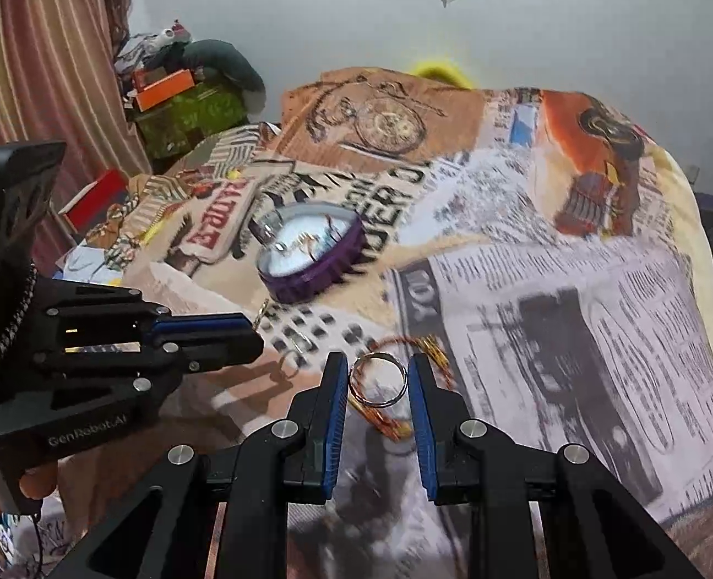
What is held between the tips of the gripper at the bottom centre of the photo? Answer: The gripper is holding a thin metallic ring.
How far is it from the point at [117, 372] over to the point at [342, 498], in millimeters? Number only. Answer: 110
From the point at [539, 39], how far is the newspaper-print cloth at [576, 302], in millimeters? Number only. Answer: 1269
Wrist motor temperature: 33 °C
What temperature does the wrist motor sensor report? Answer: 33 °C
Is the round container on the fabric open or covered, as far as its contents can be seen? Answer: It is open, with small items visible inside.
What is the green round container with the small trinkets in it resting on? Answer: The container is purple, not green; it rests on printed fabric.
